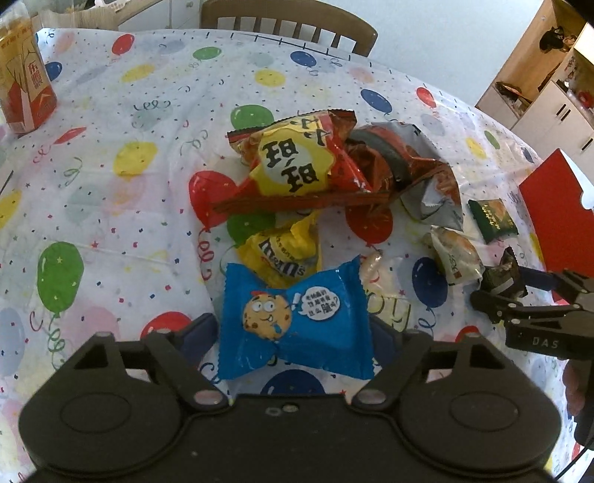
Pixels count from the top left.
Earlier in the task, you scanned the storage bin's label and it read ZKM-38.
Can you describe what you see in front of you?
A table with a party-style cloth has several snack packets scattered in the middle, including a blue one between the black gripper's jaws. Part of another black gripper and a red box are on the right, and a wooden chair stands behind the table.
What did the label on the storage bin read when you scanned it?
The storage bin's label read ZKM-38.
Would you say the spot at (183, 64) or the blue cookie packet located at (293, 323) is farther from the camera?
spot at (183, 64)
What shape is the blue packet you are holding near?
The blue packet is roughly rectangular.
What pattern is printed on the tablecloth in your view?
Colourful balloons with curly ribbons and confetti
